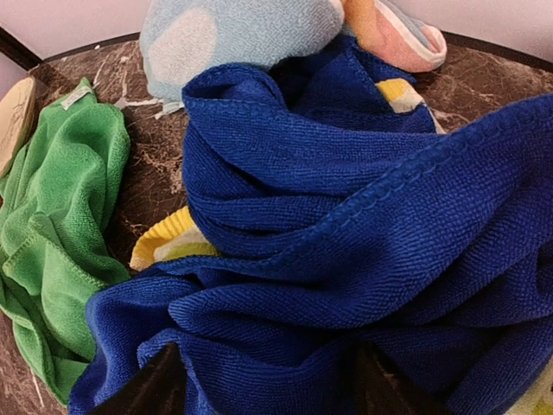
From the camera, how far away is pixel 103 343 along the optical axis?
121mm

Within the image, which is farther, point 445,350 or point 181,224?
point 181,224

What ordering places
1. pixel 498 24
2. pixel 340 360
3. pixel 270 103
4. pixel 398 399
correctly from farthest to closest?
pixel 498 24 → pixel 270 103 → pixel 340 360 → pixel 398 399

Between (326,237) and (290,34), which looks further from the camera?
(290,34)

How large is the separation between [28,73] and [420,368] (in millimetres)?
626

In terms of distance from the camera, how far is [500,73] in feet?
0.475

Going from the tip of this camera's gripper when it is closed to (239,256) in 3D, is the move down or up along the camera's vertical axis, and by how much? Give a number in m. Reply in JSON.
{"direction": "up", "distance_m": 0.035}

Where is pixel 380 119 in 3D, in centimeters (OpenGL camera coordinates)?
(5.7, 4.5, -13.9)

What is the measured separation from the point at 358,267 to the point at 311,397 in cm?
4.4

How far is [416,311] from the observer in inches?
3.20

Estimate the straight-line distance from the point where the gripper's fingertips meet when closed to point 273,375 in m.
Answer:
0.014

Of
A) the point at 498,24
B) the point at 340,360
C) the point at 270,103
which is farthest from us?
the point at 498,24

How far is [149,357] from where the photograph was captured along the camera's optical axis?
0.104m

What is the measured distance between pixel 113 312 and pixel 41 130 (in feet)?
0.838

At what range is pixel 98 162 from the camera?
0.194 m

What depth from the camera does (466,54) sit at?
0.156 metres

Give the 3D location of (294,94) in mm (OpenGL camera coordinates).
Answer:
(14, 63, -155)

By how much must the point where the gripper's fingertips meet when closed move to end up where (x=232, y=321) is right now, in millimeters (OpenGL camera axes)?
(-12, 14, -1)

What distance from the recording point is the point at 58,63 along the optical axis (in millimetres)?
325

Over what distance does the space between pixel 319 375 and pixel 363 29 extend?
0.176 meters

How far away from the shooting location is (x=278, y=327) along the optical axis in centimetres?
9.3

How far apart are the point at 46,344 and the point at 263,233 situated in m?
0.183

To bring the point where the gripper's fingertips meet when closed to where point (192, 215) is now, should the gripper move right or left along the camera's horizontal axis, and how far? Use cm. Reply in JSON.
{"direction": "left", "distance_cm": 3.3}

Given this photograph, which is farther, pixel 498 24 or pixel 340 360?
pixel 498 24

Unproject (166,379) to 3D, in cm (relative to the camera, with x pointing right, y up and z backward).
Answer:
(-3.2, -5.4, -7.9)

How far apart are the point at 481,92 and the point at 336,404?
191 millimetres

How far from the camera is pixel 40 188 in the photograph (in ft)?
0.622
